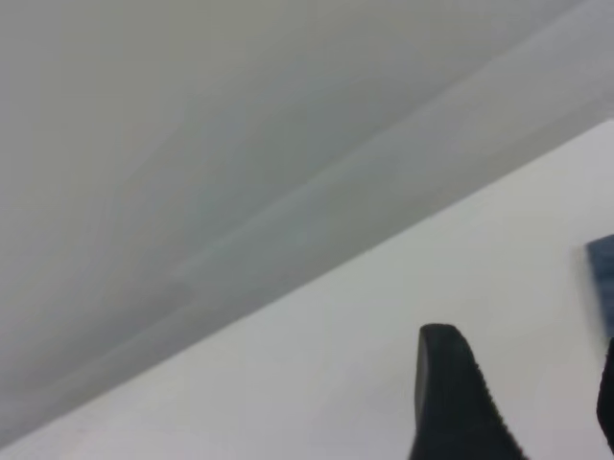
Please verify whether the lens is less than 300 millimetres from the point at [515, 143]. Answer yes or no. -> no
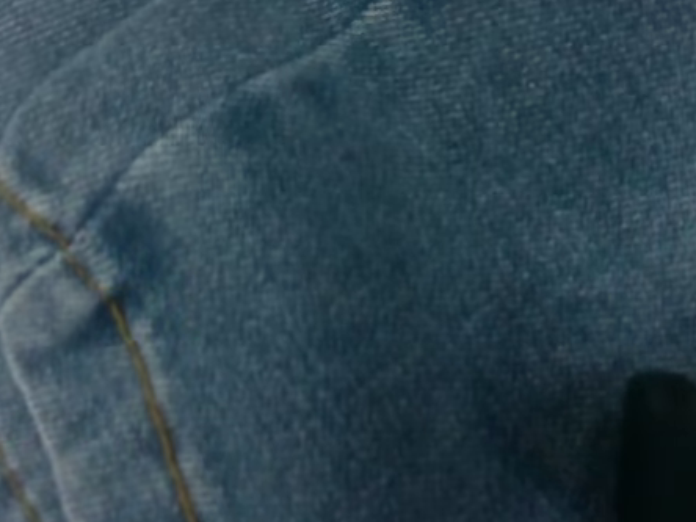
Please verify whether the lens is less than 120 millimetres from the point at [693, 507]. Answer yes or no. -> yes
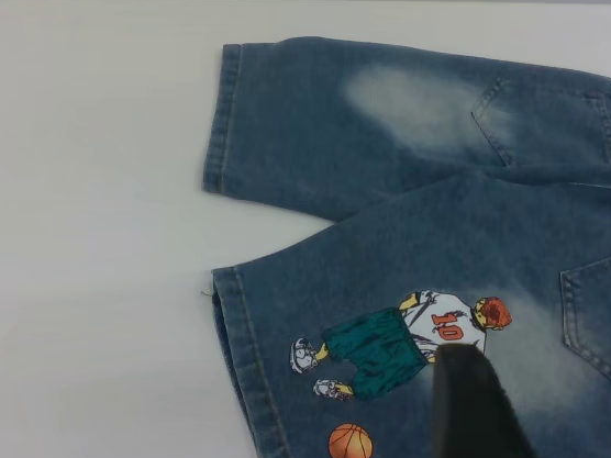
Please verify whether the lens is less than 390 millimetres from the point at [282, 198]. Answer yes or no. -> no
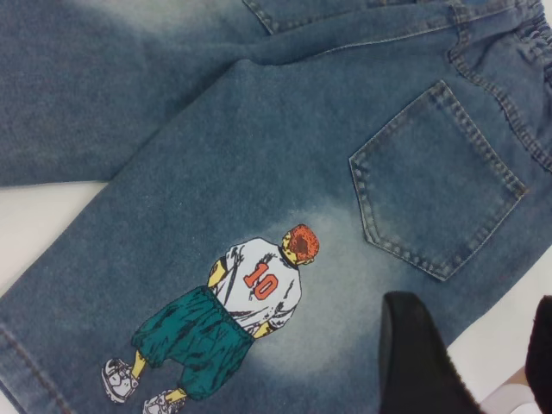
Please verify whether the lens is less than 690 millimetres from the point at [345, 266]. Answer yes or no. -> yes
